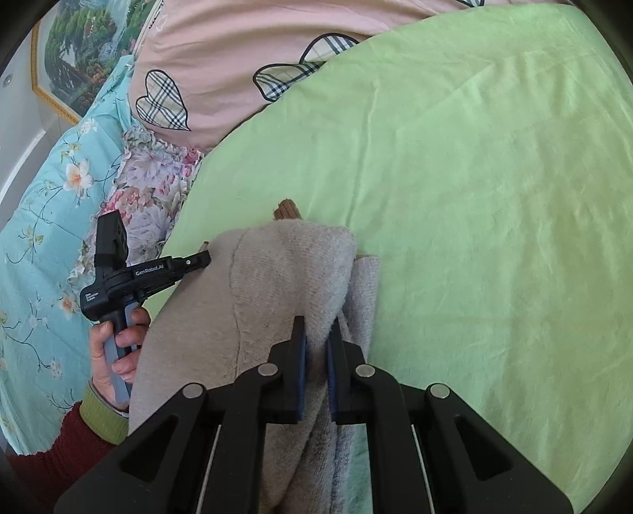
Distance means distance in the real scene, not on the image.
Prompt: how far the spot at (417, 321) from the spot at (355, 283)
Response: about 1.6 in

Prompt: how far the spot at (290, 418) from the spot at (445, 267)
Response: about 4.3 in

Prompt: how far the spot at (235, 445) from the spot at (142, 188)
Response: about 25.6 in

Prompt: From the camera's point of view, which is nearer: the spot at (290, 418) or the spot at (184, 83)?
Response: the spot at (290, 418)

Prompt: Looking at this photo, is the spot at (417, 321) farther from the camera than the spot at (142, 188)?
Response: nope

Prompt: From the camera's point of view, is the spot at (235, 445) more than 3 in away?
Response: nope

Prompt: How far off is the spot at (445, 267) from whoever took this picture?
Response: about 4.8 in

